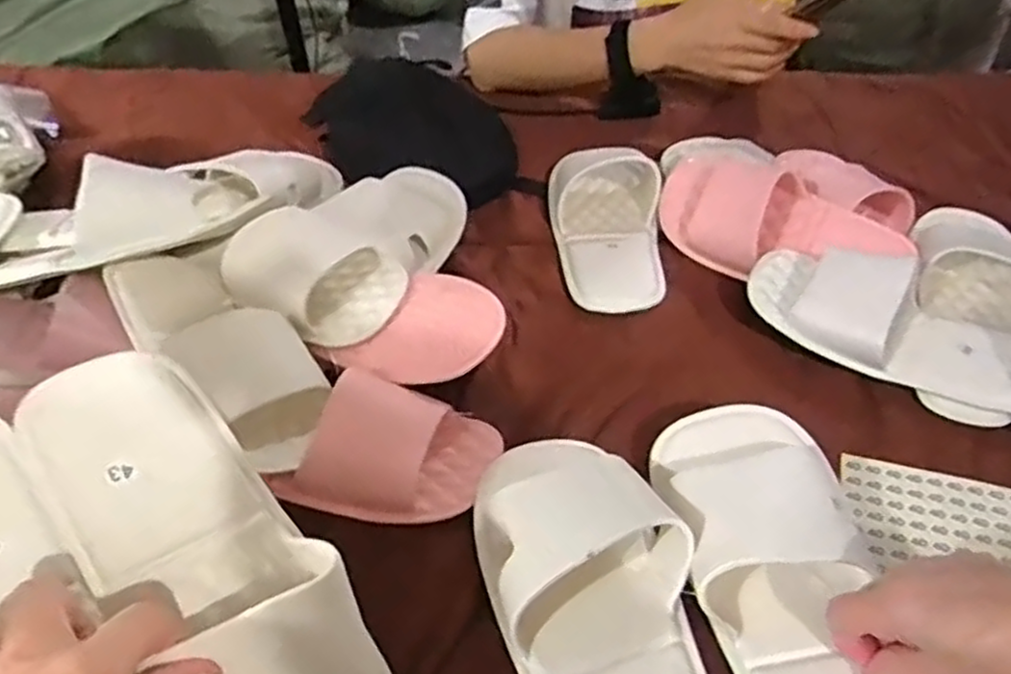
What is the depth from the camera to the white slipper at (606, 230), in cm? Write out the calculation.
Edges: (607, 147), (606, 314)
Actual size parallel to the image plane ≈ 15.8 cm
Apparent size = sqrt((607 - 606)^2 + (314 - 147)^2) = 167 px
Focal length ≈ 750 px
Depth = focal length * actual size / apparent size = 750 * 15.8 / 167 = 71.0 cm
